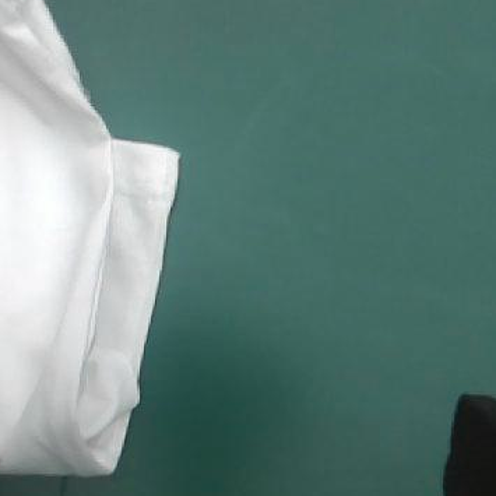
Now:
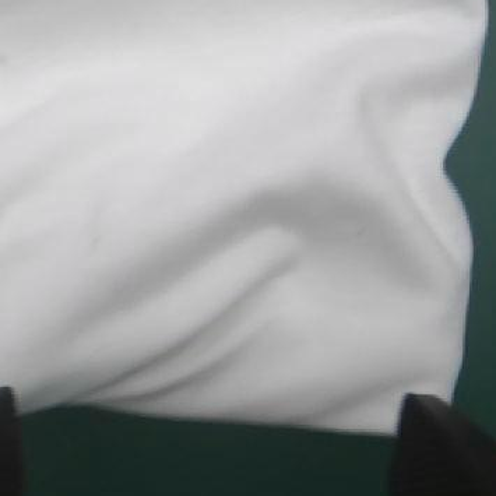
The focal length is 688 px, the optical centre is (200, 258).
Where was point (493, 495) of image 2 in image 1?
on the gripper
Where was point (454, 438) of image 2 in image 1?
on the gripper
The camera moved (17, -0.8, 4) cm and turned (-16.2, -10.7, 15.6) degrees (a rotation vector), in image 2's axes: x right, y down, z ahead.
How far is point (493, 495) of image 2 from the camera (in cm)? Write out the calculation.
In image 1: it moves with the camera, so can't triangulate
Estimated depth ~ 8.6 cm
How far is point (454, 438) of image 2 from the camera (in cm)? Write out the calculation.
In image 1: it moves with the camera, so can't triangulate
Estimated depth ~ 10.1 cm
